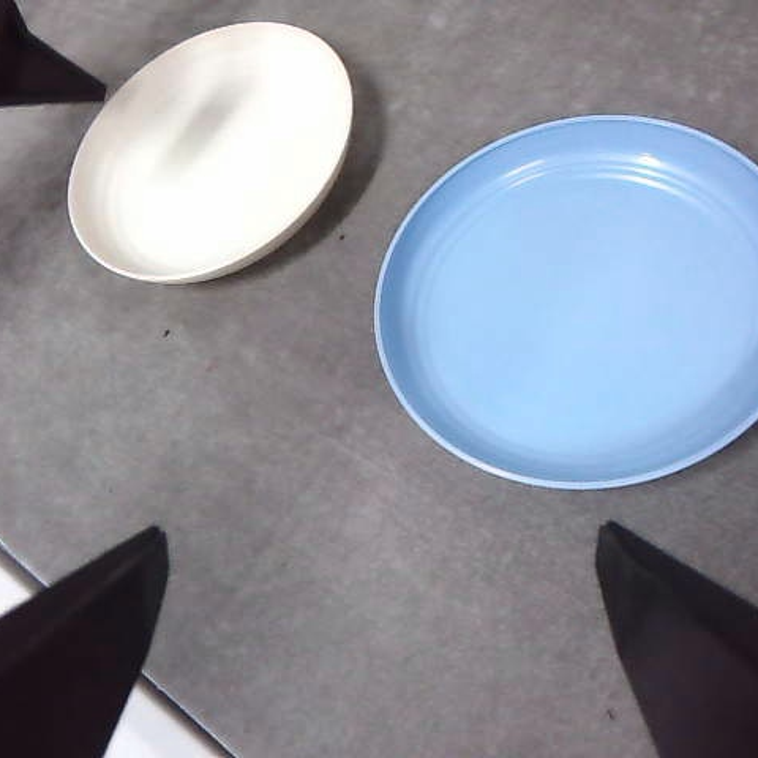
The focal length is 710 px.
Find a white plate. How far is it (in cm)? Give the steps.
Position in the image: (213, 153)
Opposite edges: (103, 264), (324, 43)
Size in pixels = sqrt((324 - 103)**2 + (264 - 43)**2) = 313 px
True size ~ 19.7 cm
Distance = focal length * true size / size in pixels = 710 * 19.7 / 313 = 44.7 cm
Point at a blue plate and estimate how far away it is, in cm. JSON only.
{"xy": [596, 292], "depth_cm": 35.7}
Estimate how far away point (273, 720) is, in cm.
32.7
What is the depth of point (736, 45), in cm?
39.5
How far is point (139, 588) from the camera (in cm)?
11.0
